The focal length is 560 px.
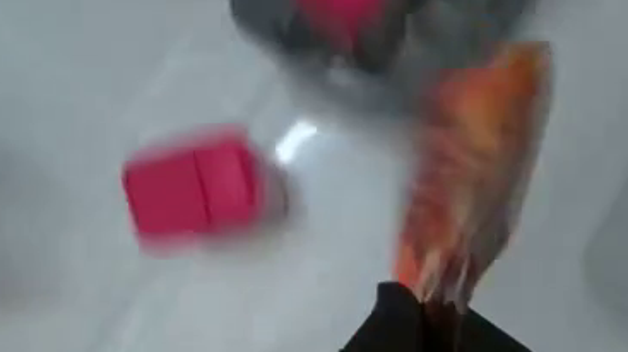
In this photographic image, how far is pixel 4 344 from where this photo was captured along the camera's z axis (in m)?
0.360

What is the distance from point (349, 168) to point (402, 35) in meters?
0.090

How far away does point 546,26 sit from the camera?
34.1cm

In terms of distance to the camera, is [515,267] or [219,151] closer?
[219,151]

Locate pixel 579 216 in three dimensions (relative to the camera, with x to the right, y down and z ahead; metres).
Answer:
(0.163, 0.024, 0.327)

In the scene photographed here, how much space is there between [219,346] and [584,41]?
296 millimetres

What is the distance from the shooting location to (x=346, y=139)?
1.143ft

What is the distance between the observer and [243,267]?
1.141 feet

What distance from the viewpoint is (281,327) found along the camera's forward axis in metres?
0.341

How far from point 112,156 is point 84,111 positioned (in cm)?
3.4

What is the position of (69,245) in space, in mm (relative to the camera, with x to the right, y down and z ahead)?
(-154, 44, 361)

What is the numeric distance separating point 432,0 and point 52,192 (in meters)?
0.268

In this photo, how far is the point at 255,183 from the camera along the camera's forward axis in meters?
0.271

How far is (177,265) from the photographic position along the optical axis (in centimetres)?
35.3

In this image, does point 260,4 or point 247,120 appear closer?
point 260,4

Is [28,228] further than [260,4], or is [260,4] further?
[28,228]

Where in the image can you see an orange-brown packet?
(474, 161)

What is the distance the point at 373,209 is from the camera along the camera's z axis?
0.342 meters
